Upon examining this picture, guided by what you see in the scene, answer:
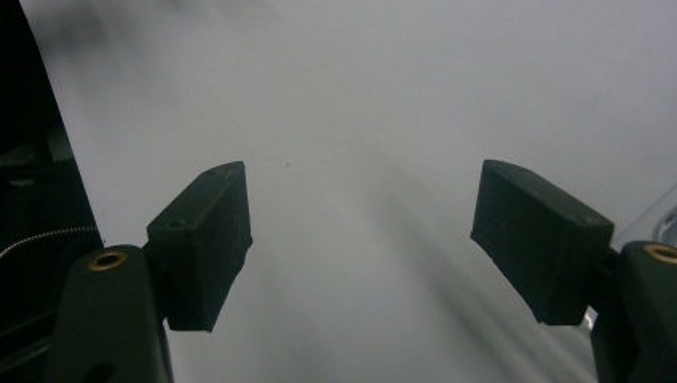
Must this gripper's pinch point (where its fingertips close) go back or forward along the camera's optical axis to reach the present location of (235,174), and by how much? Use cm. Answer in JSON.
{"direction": "back", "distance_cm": 2.1}

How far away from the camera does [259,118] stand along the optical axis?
0.21 metres

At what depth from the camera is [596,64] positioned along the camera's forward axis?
16.4 cm

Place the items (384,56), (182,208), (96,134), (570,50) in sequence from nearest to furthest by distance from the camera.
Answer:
(182,208), (570,50), (384,56), (96,134)

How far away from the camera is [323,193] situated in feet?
0.57

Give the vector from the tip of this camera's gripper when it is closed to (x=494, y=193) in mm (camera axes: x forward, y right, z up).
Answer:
(-17, 34, 6)

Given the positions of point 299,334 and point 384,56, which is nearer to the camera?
point 299,334

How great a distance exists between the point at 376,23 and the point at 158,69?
0.16m

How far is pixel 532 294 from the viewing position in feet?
0.27

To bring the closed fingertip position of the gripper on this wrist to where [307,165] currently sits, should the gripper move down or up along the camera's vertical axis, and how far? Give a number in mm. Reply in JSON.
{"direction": "up", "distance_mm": 20}

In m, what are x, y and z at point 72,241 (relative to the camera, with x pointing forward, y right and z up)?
(0.226, -0.174, -0.033)

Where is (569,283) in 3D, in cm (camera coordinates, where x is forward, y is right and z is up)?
(7.4, 4.9, -2.0)

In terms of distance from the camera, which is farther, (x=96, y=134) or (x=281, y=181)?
(x=96, y=134)

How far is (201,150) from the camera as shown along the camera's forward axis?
21.1cm

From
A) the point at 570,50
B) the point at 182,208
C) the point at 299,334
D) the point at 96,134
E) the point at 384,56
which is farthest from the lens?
the point at 96,134

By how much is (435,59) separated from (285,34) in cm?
10.4

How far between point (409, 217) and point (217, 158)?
0.12 m

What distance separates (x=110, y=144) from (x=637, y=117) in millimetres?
298

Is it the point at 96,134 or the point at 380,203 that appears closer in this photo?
the point at 380,203

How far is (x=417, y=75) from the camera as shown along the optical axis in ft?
0.62

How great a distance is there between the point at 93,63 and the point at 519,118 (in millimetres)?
321

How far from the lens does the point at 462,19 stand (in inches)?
7.75

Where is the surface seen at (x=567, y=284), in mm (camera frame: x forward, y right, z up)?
(74, 49, -20)

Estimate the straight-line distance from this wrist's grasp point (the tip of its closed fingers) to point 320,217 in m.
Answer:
0.06

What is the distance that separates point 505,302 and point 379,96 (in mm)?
118

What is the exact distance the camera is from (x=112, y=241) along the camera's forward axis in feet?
0.66

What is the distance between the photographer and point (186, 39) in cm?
26.3
